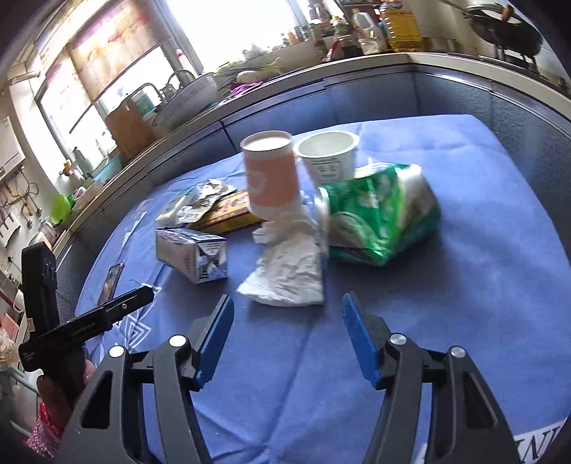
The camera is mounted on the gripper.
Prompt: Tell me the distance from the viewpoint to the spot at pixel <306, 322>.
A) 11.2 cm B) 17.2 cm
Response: B) 17.2 cm

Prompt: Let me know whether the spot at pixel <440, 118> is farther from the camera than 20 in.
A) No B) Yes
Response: A) No

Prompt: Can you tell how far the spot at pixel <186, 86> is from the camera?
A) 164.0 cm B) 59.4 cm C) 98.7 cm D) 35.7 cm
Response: B) 59.4 cm

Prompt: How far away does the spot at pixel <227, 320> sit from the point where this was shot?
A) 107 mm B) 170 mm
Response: A) 107 mm

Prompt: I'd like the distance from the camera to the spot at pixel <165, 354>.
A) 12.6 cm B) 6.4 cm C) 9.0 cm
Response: B) 6.4 cm

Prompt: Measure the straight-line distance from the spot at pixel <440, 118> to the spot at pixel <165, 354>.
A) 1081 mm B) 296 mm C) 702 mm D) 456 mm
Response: D) 456 mm

